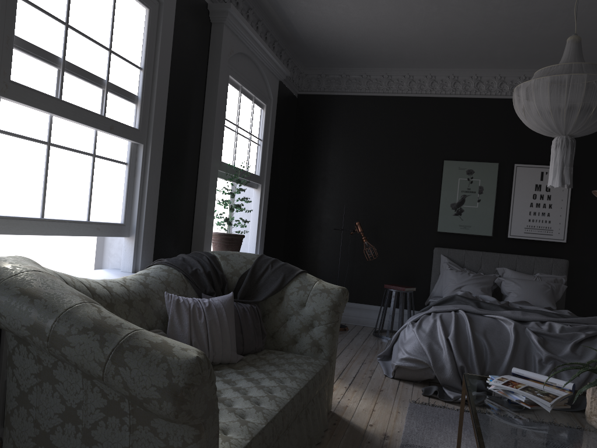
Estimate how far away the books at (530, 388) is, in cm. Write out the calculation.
Edges: (494, 379), (561, 397)
Real span ≈ 36.5 cm
Apparent span = √((561 − 494)² + (397 − 379)²) = 69 px
Focal length ≈ 520 px
Distance from the camera = focal length × real span / apparent span = 520 × 36.5 / 69 = 275.1 cm
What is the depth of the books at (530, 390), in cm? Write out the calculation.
Edges: (491, 378), (567, 400)
Real span ≈ 40.6 cm
Apparent span = √((567 − 491)² + (400 − 378)²) = 79 px
Distance from the camera = focal length × real span / apparent span = 520 × 40.6 / 79 = 267.2 cm
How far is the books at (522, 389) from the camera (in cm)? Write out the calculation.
Edges: (494, 380), (555, 398)
Real span ≈ 33.5 cm
Apparent span = √((555 − 494)² + (398 − 380)²) = 64 px
Distance from the camera = focal length × real span / apparent span = 520 × 33.5 / 64 = 272.2 cm
